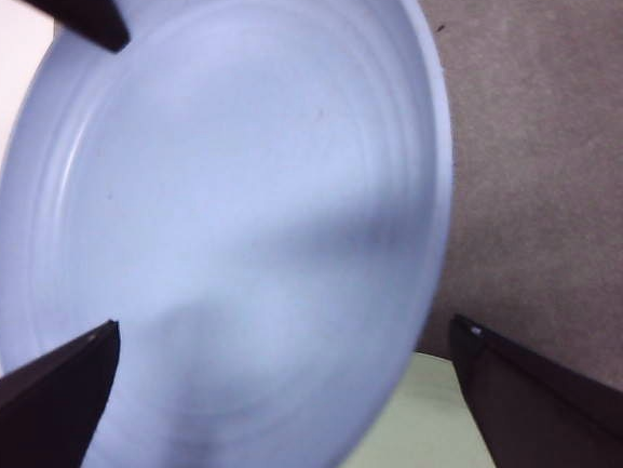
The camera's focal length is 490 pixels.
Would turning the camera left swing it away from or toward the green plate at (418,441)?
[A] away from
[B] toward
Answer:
[A]
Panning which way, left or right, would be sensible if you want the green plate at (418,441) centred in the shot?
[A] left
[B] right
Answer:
[B]
